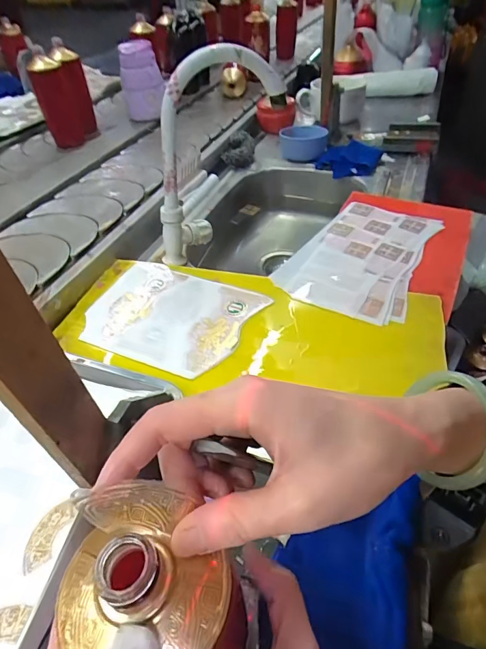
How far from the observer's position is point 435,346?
47.6cm

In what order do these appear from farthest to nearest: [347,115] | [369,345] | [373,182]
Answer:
[347,115], [373,182], [369,345]

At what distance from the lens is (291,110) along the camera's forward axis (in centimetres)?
100.4

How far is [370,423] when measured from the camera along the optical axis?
0.177 meters

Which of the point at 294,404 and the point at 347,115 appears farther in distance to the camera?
the point at 347,115

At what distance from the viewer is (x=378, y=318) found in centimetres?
51.3

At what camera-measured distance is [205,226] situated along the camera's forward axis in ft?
2.099

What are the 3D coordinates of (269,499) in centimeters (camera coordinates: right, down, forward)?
(1.1, 7.6, 16.8)

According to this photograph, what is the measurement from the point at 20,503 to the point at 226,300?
1.093ft

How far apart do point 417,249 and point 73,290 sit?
0.541 m

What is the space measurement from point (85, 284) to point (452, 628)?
1.970ft

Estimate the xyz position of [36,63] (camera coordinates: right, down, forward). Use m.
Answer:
(-0.469, -0.592, 0.886)

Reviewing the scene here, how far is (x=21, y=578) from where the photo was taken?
0.332 metres

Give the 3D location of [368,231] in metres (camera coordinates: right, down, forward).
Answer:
(0.212, -0.157, 0.657)

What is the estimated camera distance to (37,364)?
220 mm

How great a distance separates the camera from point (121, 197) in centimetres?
79.2

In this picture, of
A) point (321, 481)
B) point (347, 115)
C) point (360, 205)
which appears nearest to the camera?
point (321, 481)

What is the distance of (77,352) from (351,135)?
852mm

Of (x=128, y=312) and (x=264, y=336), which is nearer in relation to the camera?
(x=264, y=336)

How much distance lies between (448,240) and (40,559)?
27.32 inches

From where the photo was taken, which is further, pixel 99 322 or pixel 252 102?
pixel 252 102

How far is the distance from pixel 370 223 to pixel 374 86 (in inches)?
32.50

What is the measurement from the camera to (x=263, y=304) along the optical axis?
0.549m
